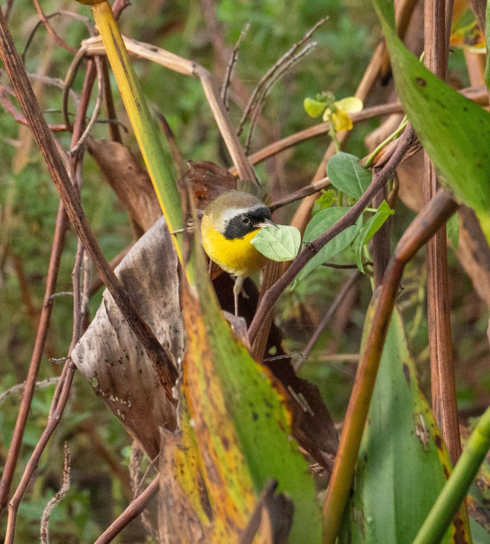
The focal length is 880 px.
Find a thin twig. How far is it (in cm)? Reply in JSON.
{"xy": [56, 401], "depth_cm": 44.4}
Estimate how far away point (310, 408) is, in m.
0.478
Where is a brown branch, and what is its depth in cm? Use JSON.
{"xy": [330, 234], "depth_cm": 36.8}
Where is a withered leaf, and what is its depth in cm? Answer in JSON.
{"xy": [124, 348], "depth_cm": 42.6}
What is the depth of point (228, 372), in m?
0.306
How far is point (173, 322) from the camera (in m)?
0.430
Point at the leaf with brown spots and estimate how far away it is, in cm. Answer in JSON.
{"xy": [237, 420], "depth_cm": 30.6}
